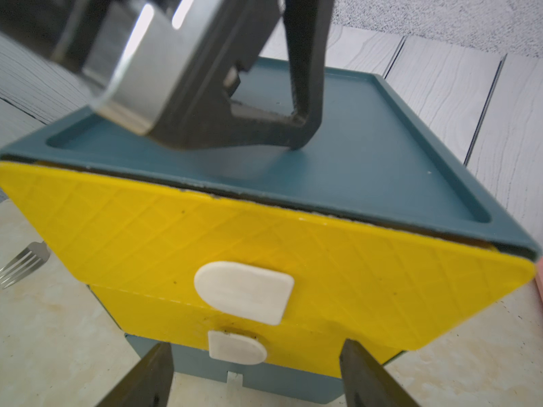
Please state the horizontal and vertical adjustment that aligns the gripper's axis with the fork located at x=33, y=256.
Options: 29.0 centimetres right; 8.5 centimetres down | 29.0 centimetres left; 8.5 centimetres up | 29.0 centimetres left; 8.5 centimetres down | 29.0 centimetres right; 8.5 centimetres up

29.0 centimetres left; 8.5 centimetres down

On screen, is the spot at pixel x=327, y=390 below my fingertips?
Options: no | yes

yes

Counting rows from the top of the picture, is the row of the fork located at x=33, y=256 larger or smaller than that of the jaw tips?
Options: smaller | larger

smaller

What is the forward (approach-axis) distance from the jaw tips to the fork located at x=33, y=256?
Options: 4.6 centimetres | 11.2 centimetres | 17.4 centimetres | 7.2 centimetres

17.4 centimetres

